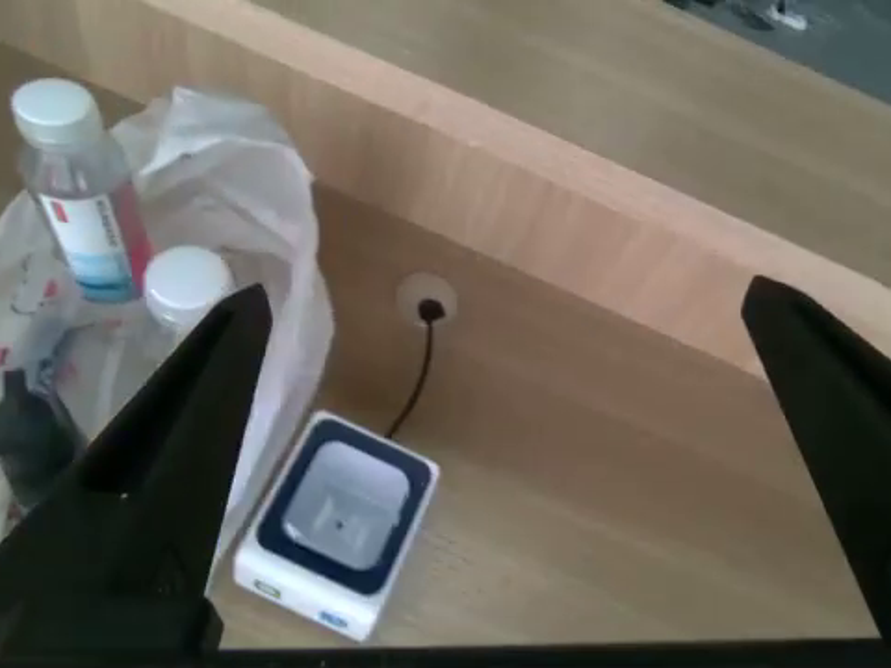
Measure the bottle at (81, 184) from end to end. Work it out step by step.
Real size ≈ 15.4 cm
Opposite edges: (29, 84), (140, 294)
Size in pixels = sqrt((140 - 29)^2 + (294 - 84)^2) = 238 px
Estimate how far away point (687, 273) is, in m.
0.522
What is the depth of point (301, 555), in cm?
36.3
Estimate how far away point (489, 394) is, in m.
0.515
